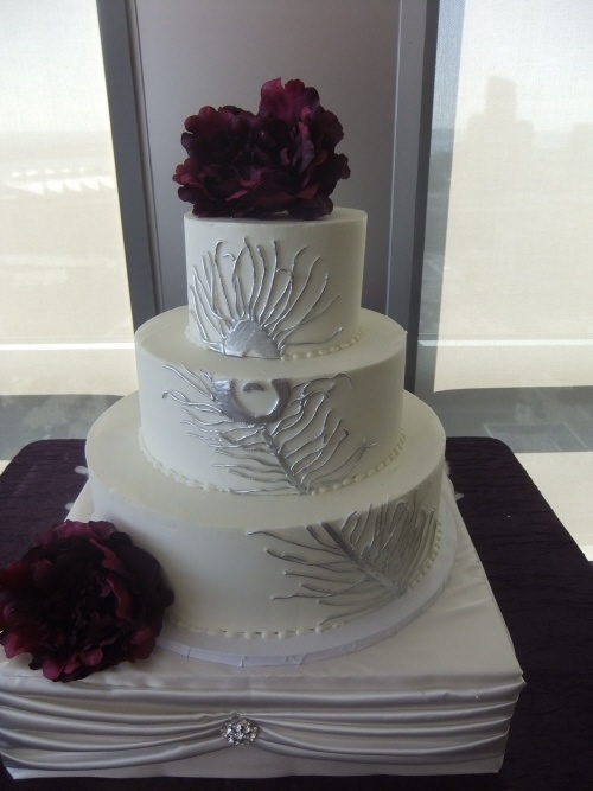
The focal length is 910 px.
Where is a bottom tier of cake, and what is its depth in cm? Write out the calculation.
Pixel: (279, 540)
Edges: (87, 515), (450, 557)
Apparent size = √((450 − 87)² + (557 − 515)²) = 365 px
Physical size ≈ 31.3 cm
Distance from the camera = focal length × physical size / apparent size = 910 × 31.3 / 365 = 78.0 cm
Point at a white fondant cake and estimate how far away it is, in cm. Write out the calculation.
Pixel: (275, 440)
Edges: (261, 223), (286, 650)
Apparent size = √((286 − 261)² + (650 − 223)²) = 428 px
Physical size ≈ 36.3 cm
Distance from the camera = focal length × physical size / apparent size = 910 × 36.3 / 428 = 77.2 cm
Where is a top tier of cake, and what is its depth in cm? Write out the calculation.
Pixel: (275, 284)
Edges: (190, 291), (361, 279)
Apparent size = √((361 − 190)² + (291 − 279)²) = 171 px
Physical size ≈ 14.3 cm
Distance from the camera = focal length × physical size / apparent size = 910 × 14.3 / 171 = 76.1 cm
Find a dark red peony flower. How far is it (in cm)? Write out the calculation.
Pixel: (263, 157)
Edges: (173, 176), (343, 135)
Apparent size = √((343 − 173)² + (176 − 135)²) = 175 px
Physical size ≈ 14.1 cm
Distance from the camera = focal length × physical size / apparent size = 910 × 14.1 / 175 = 73.3 cm
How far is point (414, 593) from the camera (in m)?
0.84
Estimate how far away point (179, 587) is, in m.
0.79
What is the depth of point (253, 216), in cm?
75.6
